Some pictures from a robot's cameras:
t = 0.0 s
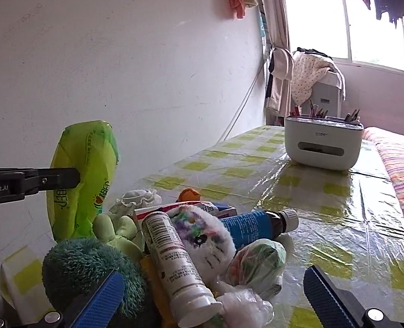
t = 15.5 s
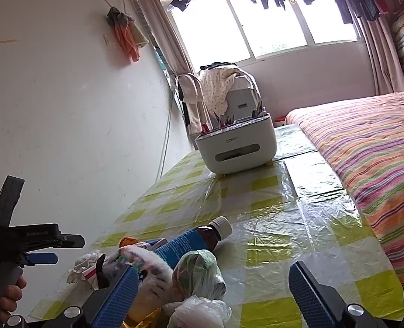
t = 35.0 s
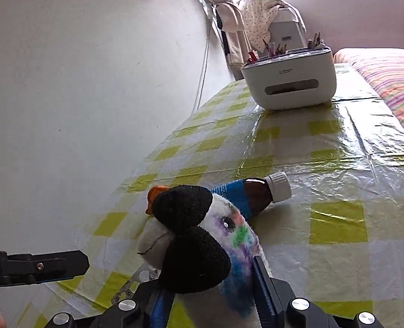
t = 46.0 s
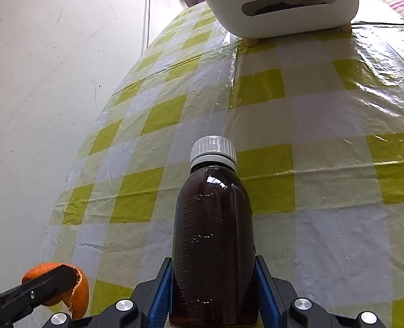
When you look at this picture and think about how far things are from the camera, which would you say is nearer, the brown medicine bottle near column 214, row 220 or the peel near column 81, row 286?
brown medicine bottle
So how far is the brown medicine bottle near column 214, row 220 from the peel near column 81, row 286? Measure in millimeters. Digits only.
119
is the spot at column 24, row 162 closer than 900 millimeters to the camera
Yep.
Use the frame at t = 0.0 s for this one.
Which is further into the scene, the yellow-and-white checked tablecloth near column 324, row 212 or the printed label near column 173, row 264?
yellow-and-white checked tablecloth
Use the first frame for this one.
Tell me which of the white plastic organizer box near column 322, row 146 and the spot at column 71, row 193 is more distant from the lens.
white plastic organizer box near column 322, row 146
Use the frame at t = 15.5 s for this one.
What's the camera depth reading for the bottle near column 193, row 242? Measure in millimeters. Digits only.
272
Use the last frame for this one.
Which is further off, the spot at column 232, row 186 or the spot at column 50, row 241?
spot at column 50, row 241
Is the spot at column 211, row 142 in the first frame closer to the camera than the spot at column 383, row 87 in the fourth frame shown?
Nope.
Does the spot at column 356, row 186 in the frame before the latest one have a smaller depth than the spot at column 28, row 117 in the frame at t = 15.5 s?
Yep.
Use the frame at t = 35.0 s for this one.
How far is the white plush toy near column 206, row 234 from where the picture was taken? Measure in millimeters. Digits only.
95
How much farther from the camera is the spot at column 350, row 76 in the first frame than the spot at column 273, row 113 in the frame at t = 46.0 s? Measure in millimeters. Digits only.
1901
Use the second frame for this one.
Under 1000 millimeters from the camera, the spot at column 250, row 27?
Nope.
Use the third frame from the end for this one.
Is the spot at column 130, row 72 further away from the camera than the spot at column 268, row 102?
Nope.
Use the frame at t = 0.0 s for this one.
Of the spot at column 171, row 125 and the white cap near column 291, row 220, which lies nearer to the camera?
white cap near column 291, row 220
